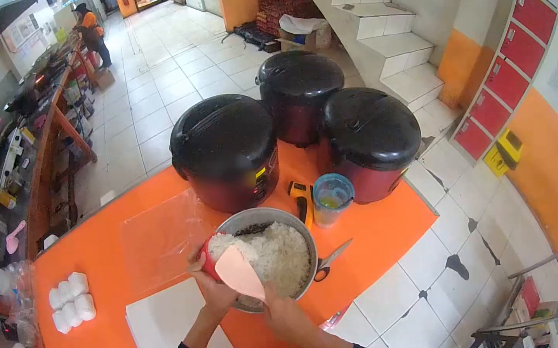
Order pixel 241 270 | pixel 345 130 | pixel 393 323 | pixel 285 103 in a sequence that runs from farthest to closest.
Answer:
pixel 393 323 → pixel 285 103 → pixel 345 130 → pixel 241 270

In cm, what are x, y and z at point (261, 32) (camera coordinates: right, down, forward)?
(-21.0, -181.3, 264.9)

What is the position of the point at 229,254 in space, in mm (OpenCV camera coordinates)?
(-83, 136, 384)

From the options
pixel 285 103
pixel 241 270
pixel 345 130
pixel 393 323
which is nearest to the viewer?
pixel 241 270

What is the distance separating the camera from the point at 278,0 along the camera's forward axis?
94.25 inches

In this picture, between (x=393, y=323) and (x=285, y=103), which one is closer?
(x=285, y=103)

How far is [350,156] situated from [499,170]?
7.237 feet

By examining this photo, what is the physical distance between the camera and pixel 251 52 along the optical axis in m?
2.680

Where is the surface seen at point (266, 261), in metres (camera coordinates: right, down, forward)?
(-0.029, 0.204, 0.535)

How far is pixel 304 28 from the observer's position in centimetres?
231.8

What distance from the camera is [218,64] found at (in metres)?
2.554

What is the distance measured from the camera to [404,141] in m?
0.540

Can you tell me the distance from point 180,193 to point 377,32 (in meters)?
1.928

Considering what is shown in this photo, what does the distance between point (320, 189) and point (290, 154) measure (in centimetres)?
28.3

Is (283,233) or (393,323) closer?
(283,233)

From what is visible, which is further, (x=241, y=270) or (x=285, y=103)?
(x=285, y=103)

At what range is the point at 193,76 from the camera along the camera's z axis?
2.479 metres

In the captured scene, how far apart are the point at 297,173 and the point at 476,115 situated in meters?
1.934

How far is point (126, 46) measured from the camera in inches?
124.75

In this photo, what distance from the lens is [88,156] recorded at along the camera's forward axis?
1.822m

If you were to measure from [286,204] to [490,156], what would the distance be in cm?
216.1

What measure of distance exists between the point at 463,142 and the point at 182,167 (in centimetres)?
226.6

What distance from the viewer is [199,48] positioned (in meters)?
2.774
